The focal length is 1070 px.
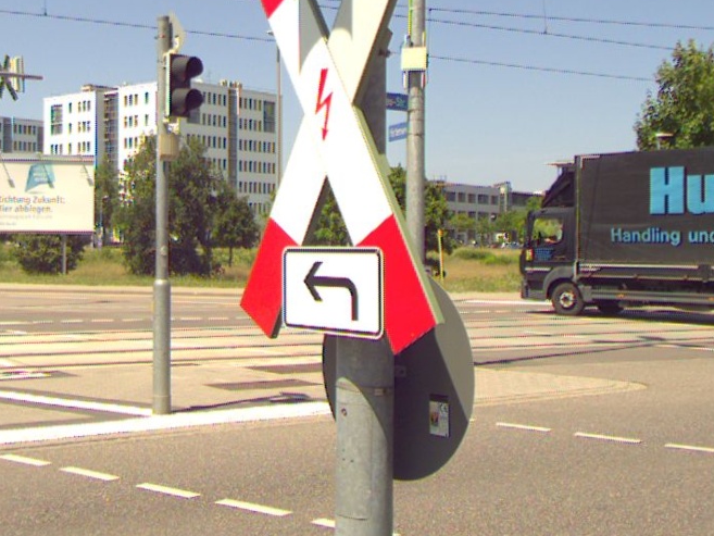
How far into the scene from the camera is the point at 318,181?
10.3ft

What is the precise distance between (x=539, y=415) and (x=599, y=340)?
8.89m

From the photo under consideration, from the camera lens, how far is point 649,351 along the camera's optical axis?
53.2ft

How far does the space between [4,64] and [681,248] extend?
1650 centimetres

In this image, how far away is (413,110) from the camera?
44.9 ft

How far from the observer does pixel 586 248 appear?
26.8 meters

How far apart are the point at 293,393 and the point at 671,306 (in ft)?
63.7

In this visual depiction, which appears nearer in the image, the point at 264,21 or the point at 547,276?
the point at 264,21

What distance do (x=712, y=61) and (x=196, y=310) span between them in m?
25.1

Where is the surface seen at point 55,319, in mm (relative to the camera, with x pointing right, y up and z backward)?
(-5799, -972, -20064)

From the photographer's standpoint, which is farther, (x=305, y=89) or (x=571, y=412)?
(x=571, y=412)

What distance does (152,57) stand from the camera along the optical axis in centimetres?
933

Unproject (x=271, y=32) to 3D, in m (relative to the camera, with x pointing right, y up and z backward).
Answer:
(-0.27, 0.71, -3.36)

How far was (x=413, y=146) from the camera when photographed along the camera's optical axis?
1369 centimetres

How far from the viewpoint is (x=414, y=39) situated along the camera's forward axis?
534 inches

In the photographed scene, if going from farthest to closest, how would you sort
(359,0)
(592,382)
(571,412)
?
(592,382), (571,412), (359,0)

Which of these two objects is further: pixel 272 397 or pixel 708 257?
pixel 708 257

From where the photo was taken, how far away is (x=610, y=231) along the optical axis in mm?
26302

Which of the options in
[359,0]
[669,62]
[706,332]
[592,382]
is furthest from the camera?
[669,62]

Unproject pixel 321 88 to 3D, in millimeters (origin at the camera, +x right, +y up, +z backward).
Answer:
(-110, 499, -3120)

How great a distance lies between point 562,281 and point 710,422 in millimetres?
18230

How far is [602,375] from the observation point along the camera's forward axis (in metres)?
12.3

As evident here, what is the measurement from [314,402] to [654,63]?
3507cm
